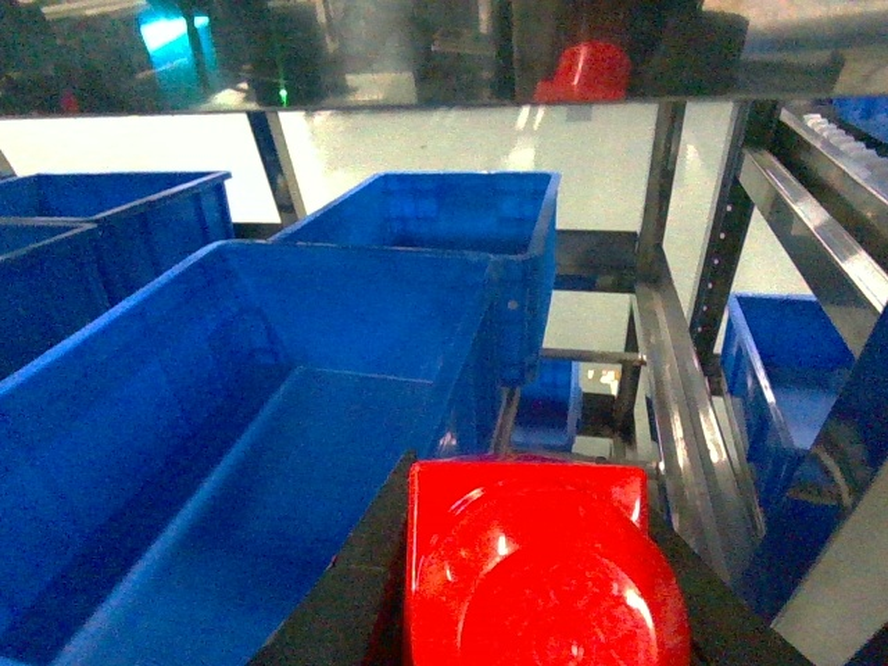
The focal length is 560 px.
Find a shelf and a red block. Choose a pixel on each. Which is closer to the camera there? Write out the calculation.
Shelf: at (680, 361), depth ≈ 68.4 cm
Red block: at (534, 569), depth ≈ 6.4 cm
Compare the depths: 6.4 < 68.4
Answer: red block
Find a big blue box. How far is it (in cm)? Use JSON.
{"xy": [167, 403], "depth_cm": 54.7}
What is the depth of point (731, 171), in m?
0.794
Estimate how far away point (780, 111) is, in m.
0.742
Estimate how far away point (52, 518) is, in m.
0.434
